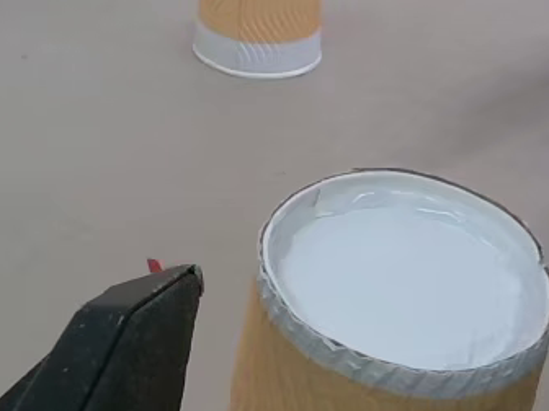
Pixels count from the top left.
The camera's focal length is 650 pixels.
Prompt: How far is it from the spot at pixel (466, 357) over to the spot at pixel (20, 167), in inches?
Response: About 8.7 in apart.

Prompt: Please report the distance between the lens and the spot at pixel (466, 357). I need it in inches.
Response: Close to 3.7 in.

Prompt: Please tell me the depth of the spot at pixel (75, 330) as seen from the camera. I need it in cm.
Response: Looks like 7.7 cm.

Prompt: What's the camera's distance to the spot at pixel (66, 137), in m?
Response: It's 0.290 m away.

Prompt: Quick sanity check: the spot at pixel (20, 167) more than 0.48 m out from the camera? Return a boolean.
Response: False

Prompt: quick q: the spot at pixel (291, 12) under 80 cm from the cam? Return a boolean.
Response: True

